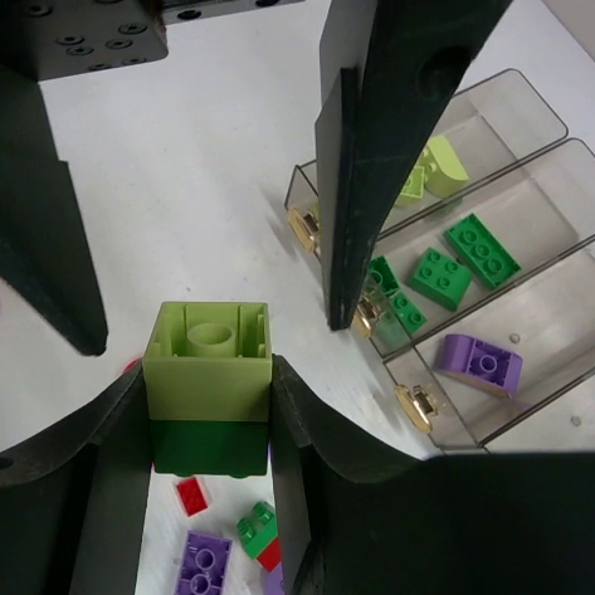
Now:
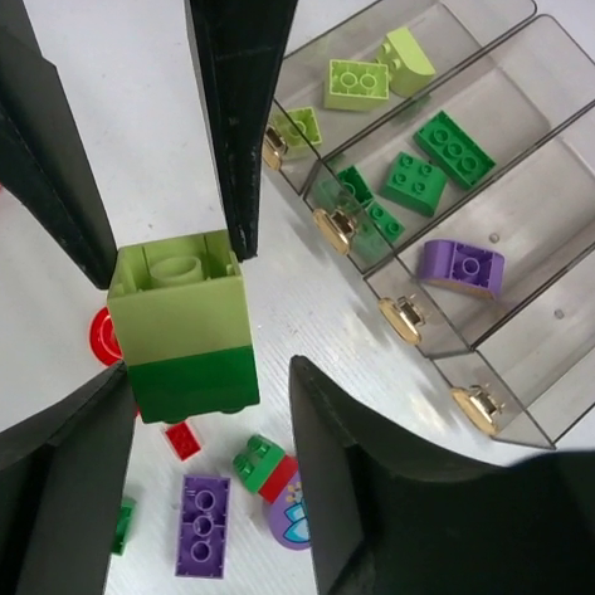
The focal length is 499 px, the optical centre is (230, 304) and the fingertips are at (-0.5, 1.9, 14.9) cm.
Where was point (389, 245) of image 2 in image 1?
[408, 336]
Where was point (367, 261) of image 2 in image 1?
[388, 346]
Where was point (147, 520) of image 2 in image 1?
[148, 571]
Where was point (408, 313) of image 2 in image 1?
[421, 402]
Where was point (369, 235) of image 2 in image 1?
[391, 323]
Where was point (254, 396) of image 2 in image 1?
[262, 468]
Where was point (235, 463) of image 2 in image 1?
[239, 526]
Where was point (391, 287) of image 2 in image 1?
[408, 375]
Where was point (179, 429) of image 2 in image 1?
[189, 485]
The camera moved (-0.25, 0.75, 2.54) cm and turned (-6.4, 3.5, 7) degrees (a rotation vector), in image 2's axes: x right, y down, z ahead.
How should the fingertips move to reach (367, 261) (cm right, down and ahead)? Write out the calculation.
Same point in image 1: (388, 346)
Lens distortion: small
Corrected for the turn = (388, 346) rotated by (6.4, -3.5, -7) degrees = (355, 273)
Disparity in x = 355 − 367 = -12 px
Pixels from centre = 355 − 230 = 125 px
Depth = (focal length × move right − pixels from centre × move ahead) / disparity = (499 × (-0.25) − 125 × 2.54) / (-12) = (-124.75 − 317.5) / (-12) = -442.25 / (-12) = 36.9 cm
Right of the camera = (x − centre x) × depth / focal length = (367 − 230) × 36.9 / 499 = 10.1 cm
Down from the camera = (y − centre y) × depth / focal length = (261 − 304) × 36.9 / 499 = -3.2 cm
Offset = (right, down, depth) − fingertips = (10.1, -3.2, 36.9) − (-0.5, 1.9, 14.9) = (10.6, -5.1, 22.0) cm
If I closed now, would that point be between the fingertips? no
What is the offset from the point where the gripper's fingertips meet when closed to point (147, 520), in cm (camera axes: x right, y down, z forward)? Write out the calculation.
Same point in image 1: (148, 571)
Lens distortion: small
Corrected for the turn = (148, 571) rotated by (6.4, -3.5, -7) degrees = (150, 515)
Disparity in y = 515 − 520 = -5 px, too small to triangulate
Estimated depth ≈ 34.3 cm
Right of the camera ≈ -5.7 cm
Down from the camera ≈ 15.0 cm
Offset = (right, down, depth) − fingertips = (-5.7, 15.0, 34.3) − (-0.5, 1.9, 14.9) = (-5.2, 13.1, 19.4) cm
If I closed now, would that point be between the fingertips? no
